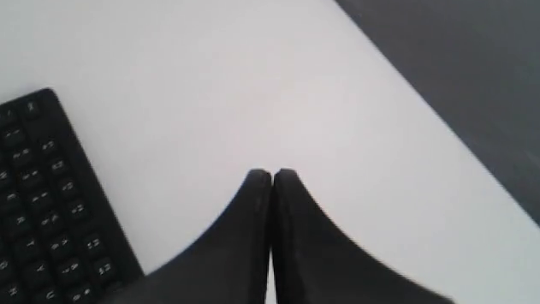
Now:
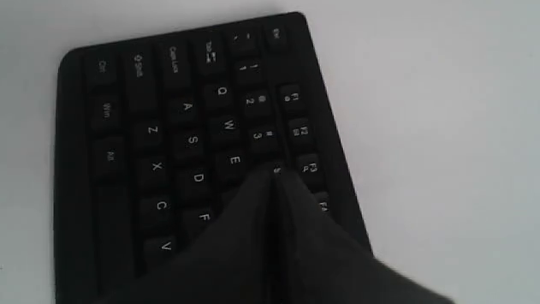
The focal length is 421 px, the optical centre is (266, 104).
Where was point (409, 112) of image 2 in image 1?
[140, 133]
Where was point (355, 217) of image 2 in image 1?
[103, 206]
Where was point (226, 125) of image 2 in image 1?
[1, 176]
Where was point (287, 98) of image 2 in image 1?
[44, 146]
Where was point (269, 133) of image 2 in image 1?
[34, 172]
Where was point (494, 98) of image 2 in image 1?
[192, 110]
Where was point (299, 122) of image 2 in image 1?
[55, 159]
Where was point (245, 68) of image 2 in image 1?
[9, 134]
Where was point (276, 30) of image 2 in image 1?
[30, 103]
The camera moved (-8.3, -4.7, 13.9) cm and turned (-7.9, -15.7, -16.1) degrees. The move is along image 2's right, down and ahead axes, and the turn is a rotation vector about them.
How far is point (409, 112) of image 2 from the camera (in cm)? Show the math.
Same point in image 1: (140, 133)
Lens distortion: small
Corrected for the turn = (140, 133) rotated by (7.9, 15.7, 16.1) degrees = (262, 56)
Disparity in x = 262 - 409 = -147 px
Pixels from centre = 262 - 266 = -4 px
Depth = (focal length * move right - pixels from centre * move ahead) / disparity = (421 * (-8.3) - (-4) * 13.9) / (-147) = (-3494.3 - (-55.6)) / (-147) = -3438.7 / (-147) = 23.4 cm
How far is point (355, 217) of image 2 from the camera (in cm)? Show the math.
Same point in image 1: (103, 206)
Lens distortion: small
Corrected for the turn = (103, 206) rotated by (7.9, 15.7, 16.1) degrees = (214, 112)
Disparity in x = 214 - 355 = -141 px
Pixels from centre = 214 - 266 = -52 px
Depth = (focal length * move right - pixels from centre * move ahead) / disparity = (421 * (-8.3) - (-52) * 13.9) / (-141) = (-3494.3 - (-722.8)) / (-141) = -2771.5 / (-141) = 19.7 cm
